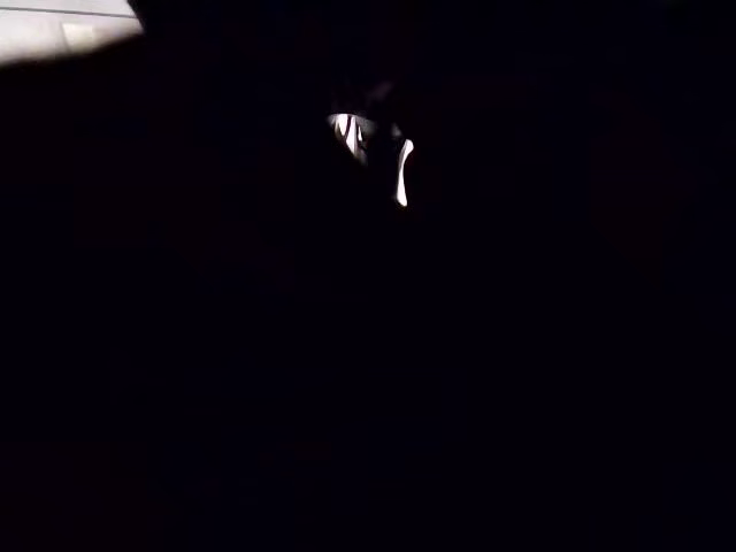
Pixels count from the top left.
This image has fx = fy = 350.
**Question:** Estimate the camera's range to the surface at (92, 46). Measure in cm. Roughly is fine. Reply in plain English.
**Answer:** It's about 5 cm away.

**Question:** Can you estimate how far the surface at (93, 29) is from the surface at (60, 55)? Measure in cm. Roughly is fine. Reply in plain English.
**Answer:** Best guess: 3 cm.

**Question:** How far does the surface at (92, 46) sit from the surface at (91, 36)? Measure in cm. Roughly is fine. Reply in plain English.
**Answer:** Close to 2 cm.

**Question:** Compare the depth of the surface at (60, 55) and the surface at (93, 29); which is closer to the camera? Reply in plain English.
**Answer:** The closer one is the surface at (60, 55).

**Question:** Along the viewing direction, how far away is the surface at (91, 36)? Measure in cm. Roughly is fine. Reply in plain English.
**Answer:** Estimated at 7 cm.

